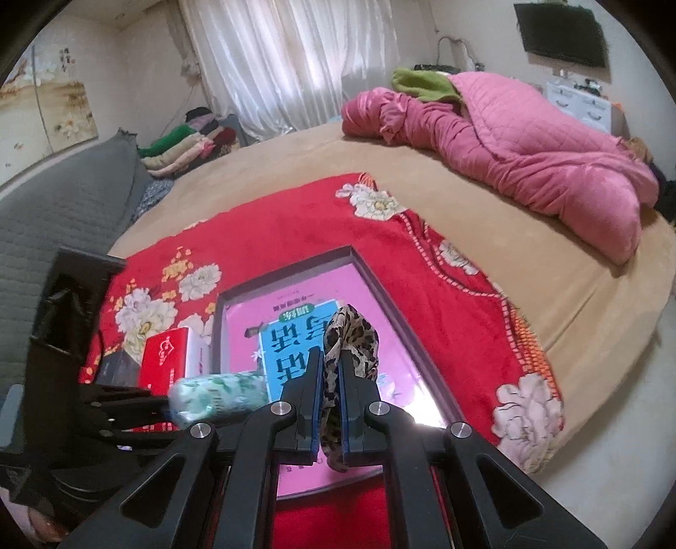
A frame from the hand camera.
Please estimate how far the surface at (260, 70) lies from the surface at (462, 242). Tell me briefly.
I'd say 2.727 meters.
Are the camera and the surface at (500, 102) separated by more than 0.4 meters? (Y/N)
Y
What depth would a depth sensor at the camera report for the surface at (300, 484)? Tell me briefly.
I'd say 0.193 meters.
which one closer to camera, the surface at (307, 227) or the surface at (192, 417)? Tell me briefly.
Going with the surface at (192, 417).
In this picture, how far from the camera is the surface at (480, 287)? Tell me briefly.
0.304 meters, roughly.
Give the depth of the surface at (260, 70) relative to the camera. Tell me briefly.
Looks like 1.851 meters.
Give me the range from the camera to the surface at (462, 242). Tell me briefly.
About 0.398 meters from the camera.
